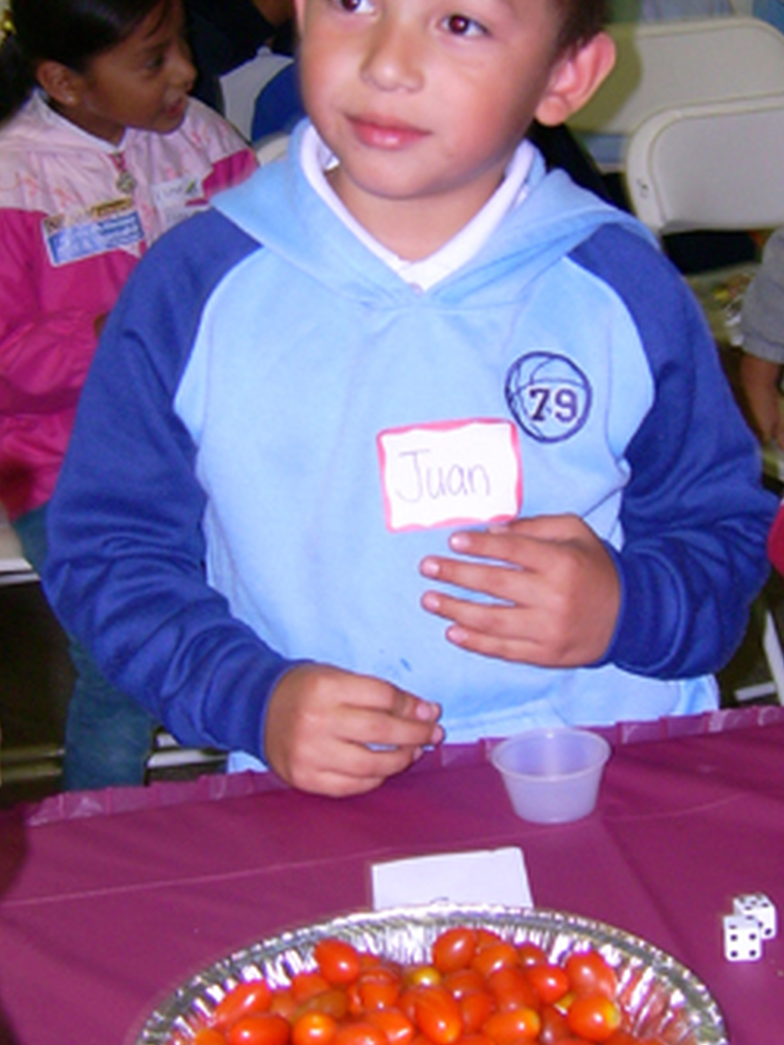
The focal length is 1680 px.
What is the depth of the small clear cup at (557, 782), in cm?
145.8
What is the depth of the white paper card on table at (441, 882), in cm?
134.7
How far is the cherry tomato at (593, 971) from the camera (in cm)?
116.2
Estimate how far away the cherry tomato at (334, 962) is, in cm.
117.0
